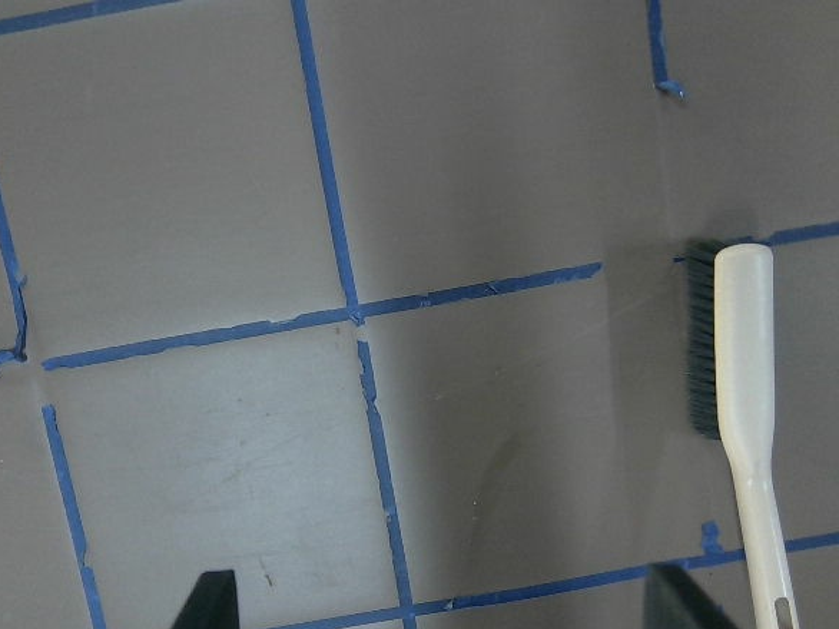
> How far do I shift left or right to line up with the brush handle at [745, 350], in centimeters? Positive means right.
23.6
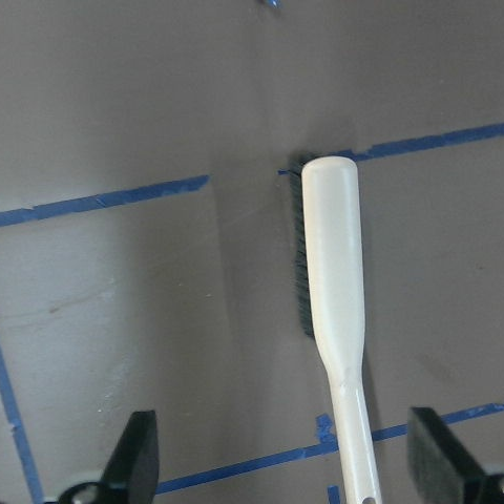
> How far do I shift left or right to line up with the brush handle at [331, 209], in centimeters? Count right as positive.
5.2
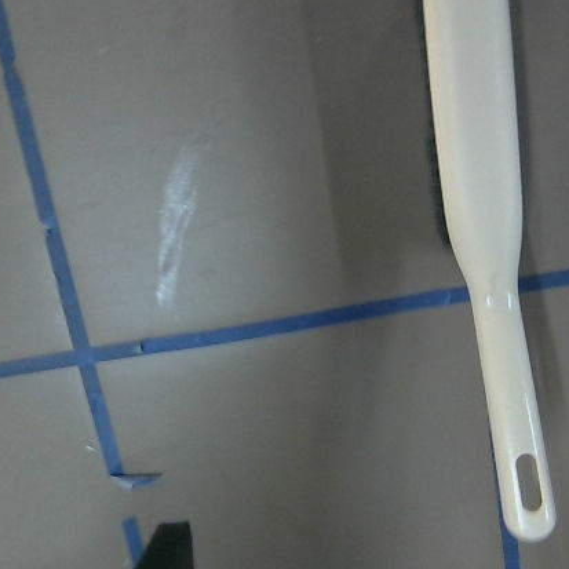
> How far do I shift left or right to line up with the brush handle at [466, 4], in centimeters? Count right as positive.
4.1
